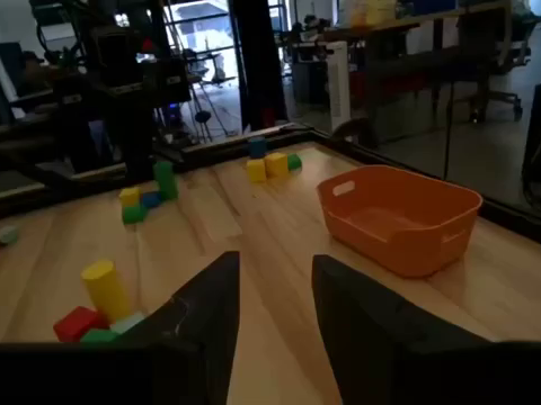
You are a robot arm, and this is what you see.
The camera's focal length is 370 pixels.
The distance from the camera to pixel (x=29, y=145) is 101 centimeters.
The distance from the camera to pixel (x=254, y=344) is 30 centimeters.
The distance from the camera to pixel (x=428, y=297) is 33 centimeters.
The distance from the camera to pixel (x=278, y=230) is 47 centimeters.
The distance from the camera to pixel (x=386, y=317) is 7 centimeters.
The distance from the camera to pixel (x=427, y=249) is 33 centimeters.
